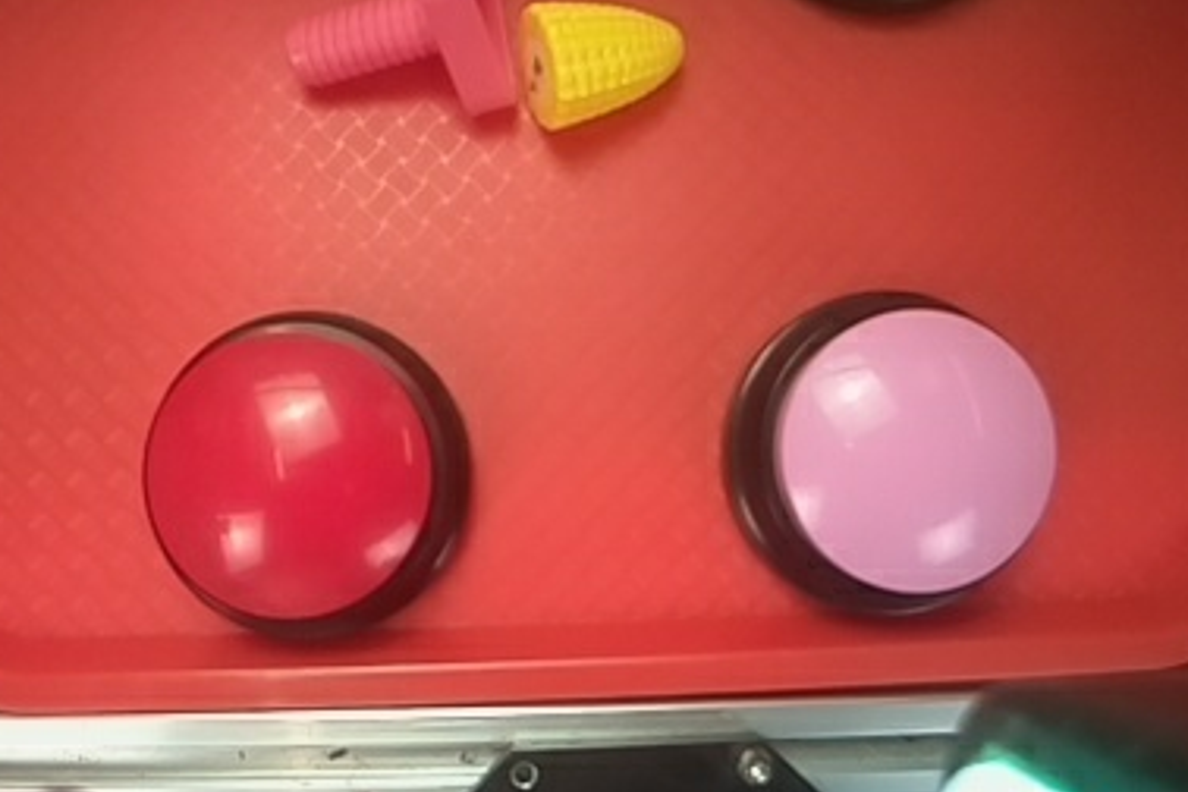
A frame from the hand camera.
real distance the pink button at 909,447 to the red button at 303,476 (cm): 14.9
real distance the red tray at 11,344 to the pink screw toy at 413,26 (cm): 14.2
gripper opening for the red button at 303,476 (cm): 8.2
